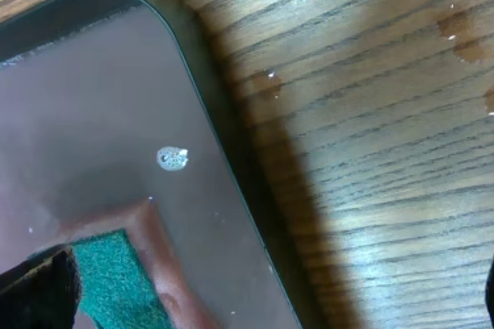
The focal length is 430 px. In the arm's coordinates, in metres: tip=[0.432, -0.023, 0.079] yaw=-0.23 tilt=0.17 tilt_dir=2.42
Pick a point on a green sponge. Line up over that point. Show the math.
Green sponge: at (120, 299)
Where the gripper would land: (312, 128)
Offset right in the image: about -0.088 m
Offset up in the image: about -0.089 m
Image right, in the arm's axes = (cos(yaw), sin(yaw)) = (cos(-0.23), sin(-0.23)) = (0.974, -0.228)
Image up, in the arm's axes = (-sin(yaw), cos(yaw)) = (0.228, 0.974)
Move = offset right * image right + offset up * image up = -0.088 * (0.974, -0.228) + (-0.089) * (0.228, 0.974) = (-0.106, -0.067) m
Goal = tip + move = (0.432, -0.023) + (-0.106, -0.067) = (0.326, -0.090) m
Length of the move = sqrt((-0.106)^2 + (-0.067)^2) = 0.125 m
Lined up before the move (within 0.02 m)? 0.125 >= 0.02, so no
